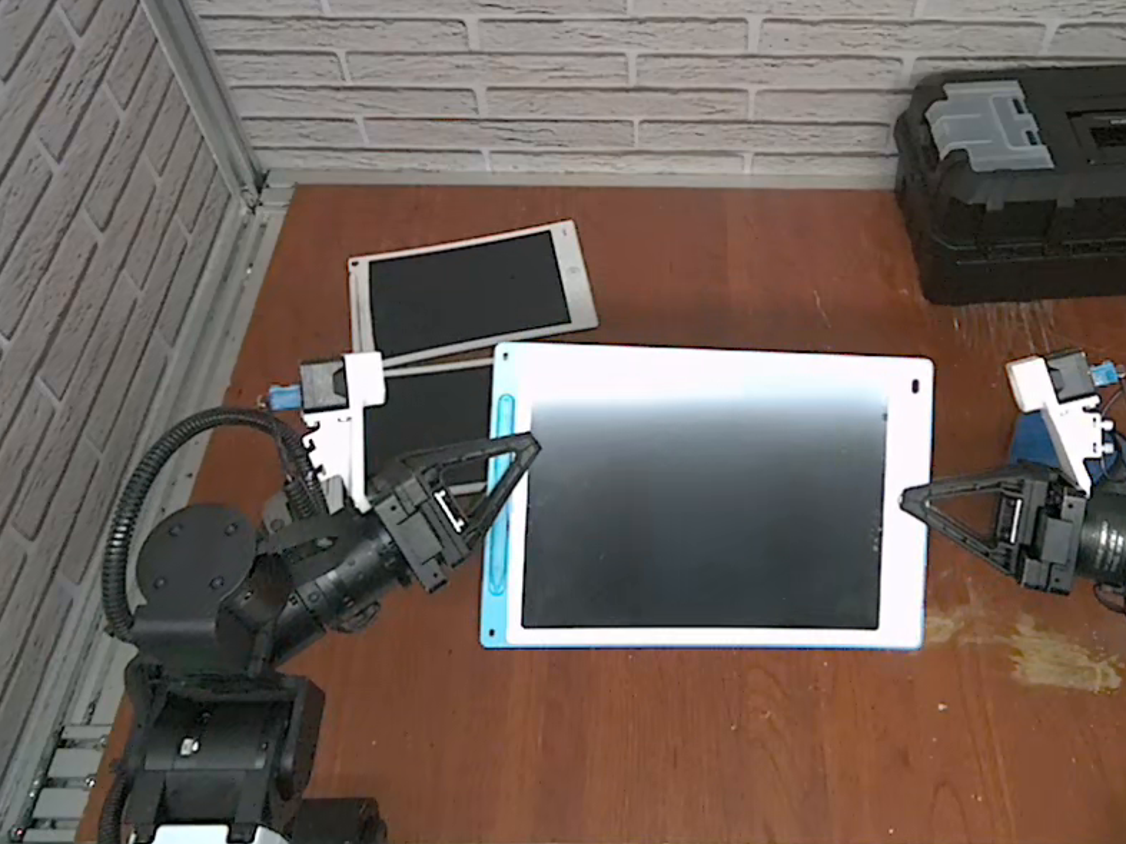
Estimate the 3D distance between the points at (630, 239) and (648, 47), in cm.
21.4
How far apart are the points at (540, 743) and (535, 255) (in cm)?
53.0
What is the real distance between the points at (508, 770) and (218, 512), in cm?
41.7
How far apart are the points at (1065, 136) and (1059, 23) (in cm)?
15.3
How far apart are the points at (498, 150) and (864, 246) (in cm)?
44.8
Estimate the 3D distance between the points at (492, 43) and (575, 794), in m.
0.74
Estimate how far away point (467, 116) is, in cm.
119.8
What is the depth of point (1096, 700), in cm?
86.0
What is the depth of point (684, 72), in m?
1.16
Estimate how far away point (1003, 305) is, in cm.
112.0
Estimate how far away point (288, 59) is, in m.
1.14
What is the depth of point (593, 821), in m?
0.80
